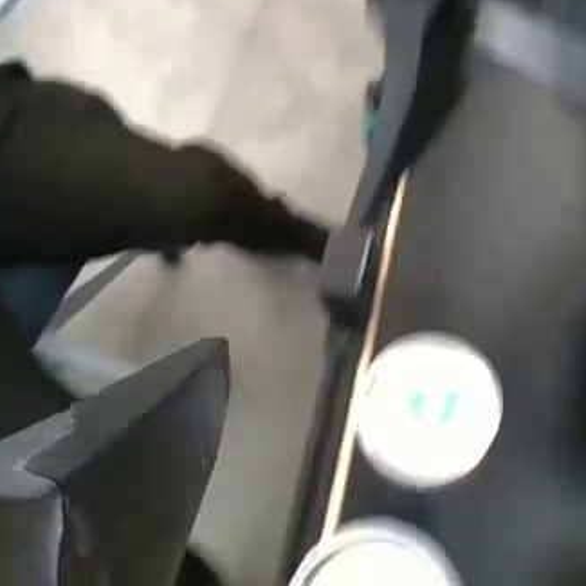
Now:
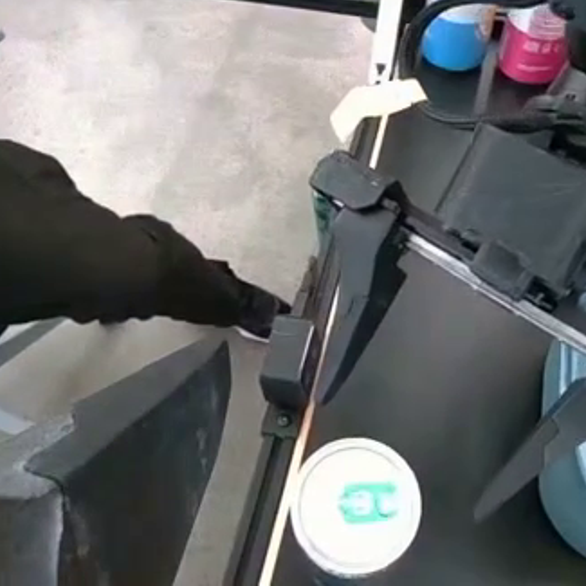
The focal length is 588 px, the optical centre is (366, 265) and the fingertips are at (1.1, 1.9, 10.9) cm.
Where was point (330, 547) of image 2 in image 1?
[400, 460]
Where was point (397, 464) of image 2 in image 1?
[471, 357]
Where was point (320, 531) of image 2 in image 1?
[386, 443]
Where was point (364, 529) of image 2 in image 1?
[438, 434]
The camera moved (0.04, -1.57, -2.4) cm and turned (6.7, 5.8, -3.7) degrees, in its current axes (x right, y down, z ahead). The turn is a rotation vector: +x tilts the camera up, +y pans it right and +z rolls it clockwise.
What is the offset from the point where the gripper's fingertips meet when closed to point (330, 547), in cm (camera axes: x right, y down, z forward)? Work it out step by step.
Same point in image 1: (400, 460)
Lens distortion: small, but the shift is too small to rely on once the turn is undone
Depth ≈ 22.5 cm
Right of the camera = (x - centre x) × depth / focal length = (330 - 366) × 22.5 / 588 = -1.4 cm
Down from the camera = (y - centre y) × depth / focal length = (547 - 265) × 22.5 / 588 = 10.8 cm
Offset = (right, down, depth) - fingertips = (-1.4, 10.8, 22.5) - (1.1, 1.9, 10.9) = (-2.5, 8.9, 11.6) cm
Between the fingers? no
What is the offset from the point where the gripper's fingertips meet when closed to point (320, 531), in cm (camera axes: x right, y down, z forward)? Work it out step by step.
Same point in image 1: (386, 443)
Lens distortion: small, but the shift is too small to rely on once the turn is undone
Depth ≈ 22.8 cm
Right of the camera = (x - centre x) × depth / focal length = (320 - 366) × 22.8 / 588 = -1.8 cm
Down from the camera = (y - centre y) × depth / focal length = (531 - 265) × 22.8 / 588 = 10.3 cm
Offset = (right, down, depth) - fingertips = (-1.8, 10.3, 22.8) - (1.1, 1.9, 10.9) = (-2.9, 8.4, 11.9) cm
Between the fingers? no
